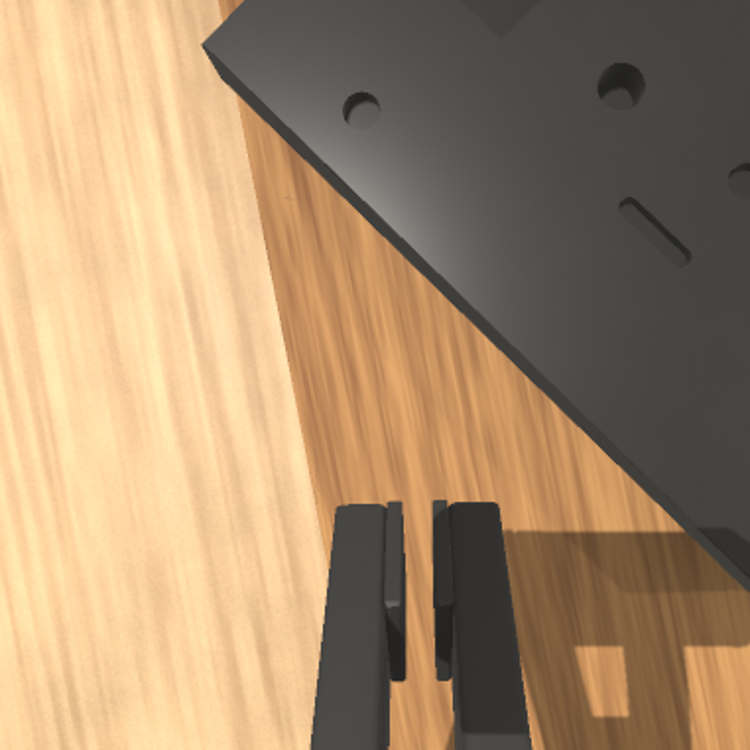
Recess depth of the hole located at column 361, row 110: 0.004 meters
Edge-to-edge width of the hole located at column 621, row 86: 0.012 meters
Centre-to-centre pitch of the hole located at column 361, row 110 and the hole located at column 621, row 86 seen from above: 0.064 meters
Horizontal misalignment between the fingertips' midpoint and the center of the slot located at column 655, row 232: 0.088 meters
